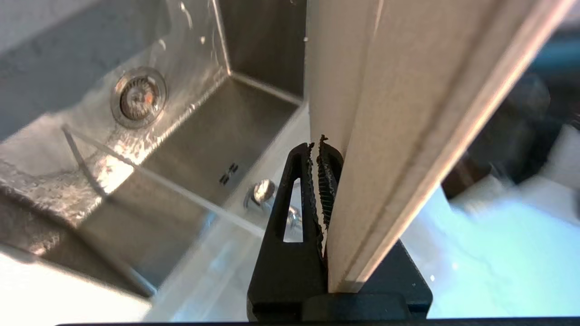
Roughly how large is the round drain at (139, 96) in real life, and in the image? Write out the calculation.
True size: about 10.6 cm
Edges: (120, 123), (157, 71)
Size in the image = sqrt((157 - 120)^2 + (123 - 71)^2) = 64 px
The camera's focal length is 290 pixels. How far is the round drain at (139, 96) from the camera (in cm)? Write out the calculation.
Distance from the camera = focal length * true size / size in the image = 290 * 10.6 / 64 = 48.0 cm
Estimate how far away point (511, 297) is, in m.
0.50
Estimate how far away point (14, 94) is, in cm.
33.6
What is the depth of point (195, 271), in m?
0.50
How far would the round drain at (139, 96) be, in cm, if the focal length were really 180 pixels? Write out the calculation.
Distance from the camera = focal length * true size / size in the image = 180 * 10.6 / 64 = 29.8 cm
